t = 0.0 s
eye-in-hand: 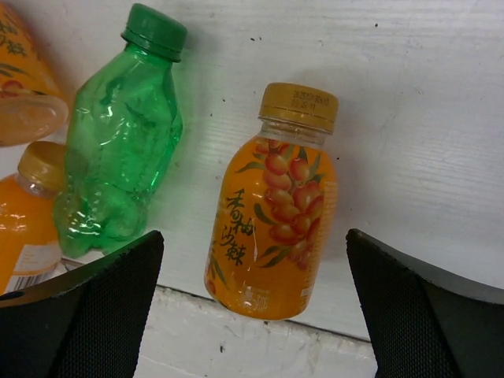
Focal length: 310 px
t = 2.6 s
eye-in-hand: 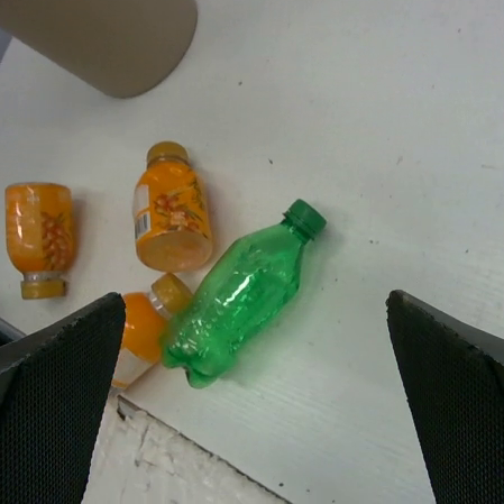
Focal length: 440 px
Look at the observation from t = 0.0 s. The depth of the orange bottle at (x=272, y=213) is 5.6 inches.
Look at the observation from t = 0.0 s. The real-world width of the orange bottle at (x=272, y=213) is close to 2.3 inches.
